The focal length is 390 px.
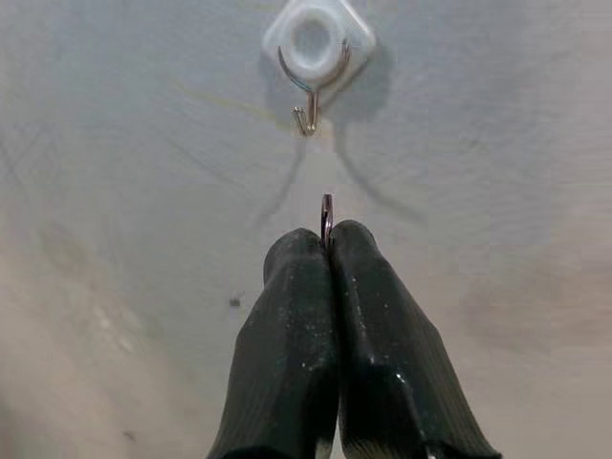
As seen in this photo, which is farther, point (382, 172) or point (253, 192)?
point (253, 192)

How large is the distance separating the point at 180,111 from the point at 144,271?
4.78 inches

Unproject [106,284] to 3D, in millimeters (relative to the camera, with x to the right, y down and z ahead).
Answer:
(-148, 47, 297)

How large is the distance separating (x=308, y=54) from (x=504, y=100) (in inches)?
3.06

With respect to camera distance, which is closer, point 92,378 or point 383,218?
point 383,218

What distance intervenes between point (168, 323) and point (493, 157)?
23.7 cm

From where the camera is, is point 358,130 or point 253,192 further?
point 253,192

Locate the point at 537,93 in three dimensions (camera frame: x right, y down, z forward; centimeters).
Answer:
(8.1, -4.5, 13.1)

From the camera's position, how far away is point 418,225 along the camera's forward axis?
0.555 feet

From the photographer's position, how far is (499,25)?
0.421 feet

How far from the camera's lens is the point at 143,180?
23.4 cm

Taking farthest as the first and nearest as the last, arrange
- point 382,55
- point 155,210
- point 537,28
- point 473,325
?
point 155,210
point 473,325
point 382,55
point 537,28

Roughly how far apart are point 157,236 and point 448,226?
17.6cm

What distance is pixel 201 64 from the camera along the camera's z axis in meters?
0.187

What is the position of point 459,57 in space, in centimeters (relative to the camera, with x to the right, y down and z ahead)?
(5.7, -5.9, 13.7)

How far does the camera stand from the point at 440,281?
0.572 ft

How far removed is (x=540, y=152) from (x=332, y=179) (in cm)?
8.3

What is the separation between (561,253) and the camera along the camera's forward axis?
0.147 m

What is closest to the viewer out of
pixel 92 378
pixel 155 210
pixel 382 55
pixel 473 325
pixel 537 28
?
pixel 537 28

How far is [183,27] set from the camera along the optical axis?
0.602 feet

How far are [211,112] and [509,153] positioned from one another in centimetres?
13.6

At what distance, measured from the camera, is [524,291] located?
0.523 feet

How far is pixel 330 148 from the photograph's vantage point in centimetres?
17.3
